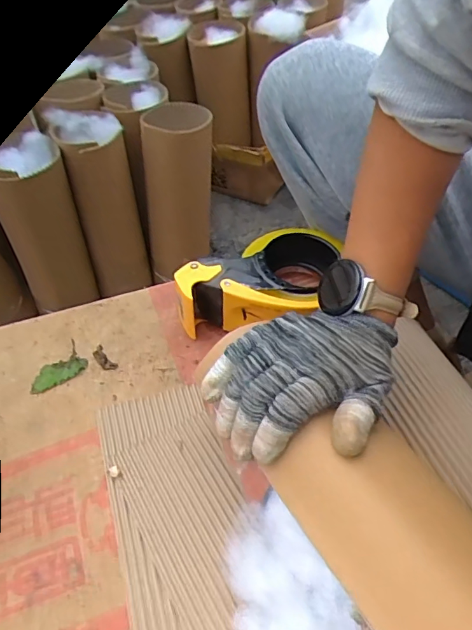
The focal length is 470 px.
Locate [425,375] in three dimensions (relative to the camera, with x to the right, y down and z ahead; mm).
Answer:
(167, 54, 418)

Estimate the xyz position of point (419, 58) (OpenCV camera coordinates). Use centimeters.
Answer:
(10.6, -14.8, 27.4)

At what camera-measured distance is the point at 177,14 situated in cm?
67.1

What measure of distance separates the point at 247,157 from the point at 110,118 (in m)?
0.307

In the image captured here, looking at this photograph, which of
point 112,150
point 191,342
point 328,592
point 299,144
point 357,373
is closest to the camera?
point 328,592

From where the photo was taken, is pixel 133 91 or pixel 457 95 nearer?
pixel 457 95

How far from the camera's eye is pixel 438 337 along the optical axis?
0.600m

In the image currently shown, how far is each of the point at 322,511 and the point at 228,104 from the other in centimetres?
78.1

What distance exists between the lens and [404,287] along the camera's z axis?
0.340 meters

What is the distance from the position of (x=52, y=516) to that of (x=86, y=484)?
1.24 inches

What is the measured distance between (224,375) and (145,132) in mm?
373

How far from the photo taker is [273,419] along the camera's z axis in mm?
287

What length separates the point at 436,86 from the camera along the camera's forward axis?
27.5 cm

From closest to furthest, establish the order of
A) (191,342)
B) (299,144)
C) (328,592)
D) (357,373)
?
1. (328,592)
2. (357,373)
3. (299,144)
4. (191,342)

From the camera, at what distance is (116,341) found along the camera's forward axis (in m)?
0.451

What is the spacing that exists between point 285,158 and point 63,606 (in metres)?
0.382

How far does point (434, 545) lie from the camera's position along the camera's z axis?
0.818ft

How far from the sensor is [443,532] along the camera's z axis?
0.841ft

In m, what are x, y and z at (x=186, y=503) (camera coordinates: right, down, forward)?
(-0.037, 0.139, 0.350)

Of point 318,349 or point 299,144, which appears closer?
point 318,349

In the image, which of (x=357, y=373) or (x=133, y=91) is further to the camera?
(x=133, y=91)

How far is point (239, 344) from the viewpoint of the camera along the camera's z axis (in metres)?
0.327

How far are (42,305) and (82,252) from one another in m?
0.105
